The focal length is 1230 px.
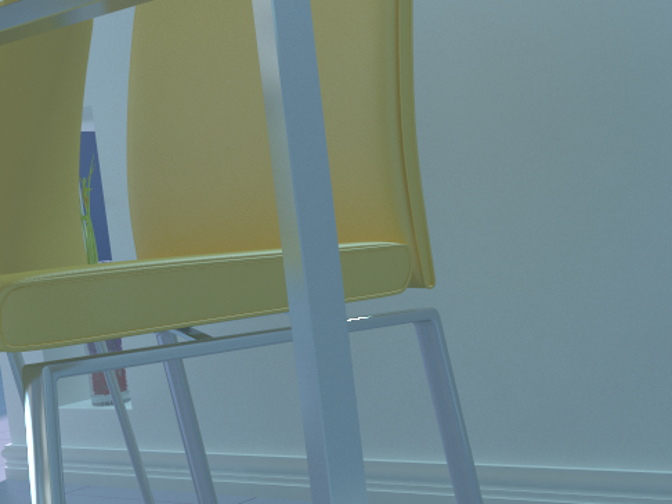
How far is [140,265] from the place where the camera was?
2.54 feet

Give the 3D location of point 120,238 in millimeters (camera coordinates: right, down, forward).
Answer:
(-342, -20, 1979)

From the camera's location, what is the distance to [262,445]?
1.82 meters

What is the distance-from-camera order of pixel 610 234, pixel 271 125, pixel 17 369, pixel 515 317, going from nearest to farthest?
1. pixel 271 125
2. pixel 17 369
3. pixel 610 234
4. pixel 515 317

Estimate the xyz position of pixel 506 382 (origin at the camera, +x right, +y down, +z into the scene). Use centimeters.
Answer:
(22, 16, 153)

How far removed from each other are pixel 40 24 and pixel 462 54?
81 cm

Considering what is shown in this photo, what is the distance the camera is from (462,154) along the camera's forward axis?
5.07 feet

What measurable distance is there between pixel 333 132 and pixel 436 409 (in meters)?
0.25

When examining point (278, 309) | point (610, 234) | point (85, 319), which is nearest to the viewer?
point (85, 319)

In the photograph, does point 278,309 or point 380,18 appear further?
point 380,18

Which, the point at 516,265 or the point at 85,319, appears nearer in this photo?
the point at 85,319

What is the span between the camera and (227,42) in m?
1.15

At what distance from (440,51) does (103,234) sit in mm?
4043

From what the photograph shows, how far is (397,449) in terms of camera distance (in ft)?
5.43

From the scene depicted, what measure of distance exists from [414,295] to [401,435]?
0.64ft

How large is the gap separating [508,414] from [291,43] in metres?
0.95

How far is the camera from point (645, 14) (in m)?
1.37

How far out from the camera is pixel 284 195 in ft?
2.21

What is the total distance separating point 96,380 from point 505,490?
0.83 metres

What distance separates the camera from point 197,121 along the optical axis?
1.16 m

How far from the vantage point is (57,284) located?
28.4 inches

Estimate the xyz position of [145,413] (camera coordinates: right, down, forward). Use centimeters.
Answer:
(-31, 26, 198)

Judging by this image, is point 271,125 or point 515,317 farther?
point 515,317
